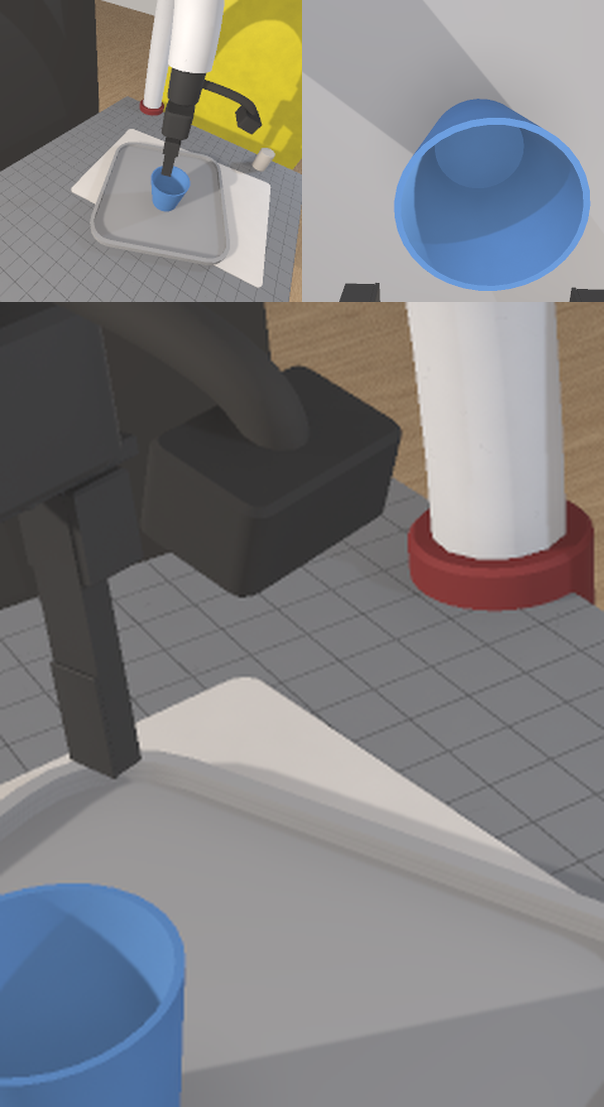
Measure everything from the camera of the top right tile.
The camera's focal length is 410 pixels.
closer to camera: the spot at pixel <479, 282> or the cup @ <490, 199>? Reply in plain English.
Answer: Between the spot at pixel <479, 282> and the cup @ <490, 199>, the one that comes first in depth is the spot at pixel <479, 282>.
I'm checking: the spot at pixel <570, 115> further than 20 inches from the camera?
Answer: no
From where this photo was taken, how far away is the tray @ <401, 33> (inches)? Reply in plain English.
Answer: The distance between the camera and the tray @ <401, 33> comes out to 8.9 inches.
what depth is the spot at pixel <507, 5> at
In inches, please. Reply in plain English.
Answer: From the viewpoint of this photo, the spot at pixel <507, 5> is 8.7 inches away.
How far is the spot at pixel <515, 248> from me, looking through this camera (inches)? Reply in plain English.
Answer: From the look of it, the spot at pixel <515, 248> is 8.4 inches from the camera.
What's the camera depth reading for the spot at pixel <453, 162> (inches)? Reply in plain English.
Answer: The spot at pixel <453, 162> appears at a camera distance of 9.9 inches.
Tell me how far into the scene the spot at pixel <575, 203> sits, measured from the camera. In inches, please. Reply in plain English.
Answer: The spot at pixel <575, 203> appears at a camera distance of 7.4 inches.
